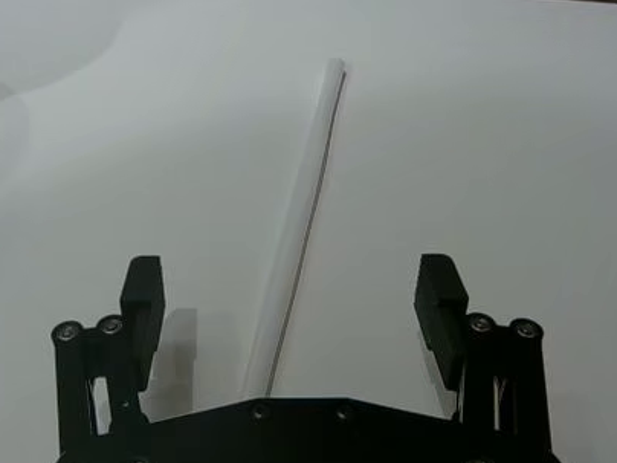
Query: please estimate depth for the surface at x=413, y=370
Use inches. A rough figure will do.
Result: 8 inches
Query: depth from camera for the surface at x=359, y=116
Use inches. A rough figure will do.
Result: 11 inches
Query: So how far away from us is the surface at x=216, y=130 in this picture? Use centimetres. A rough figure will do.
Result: 25 centimetres
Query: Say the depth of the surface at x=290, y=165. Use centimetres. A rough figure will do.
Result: 24 centimetres
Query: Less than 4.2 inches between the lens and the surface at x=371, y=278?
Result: No
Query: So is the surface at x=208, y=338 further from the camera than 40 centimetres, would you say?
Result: No
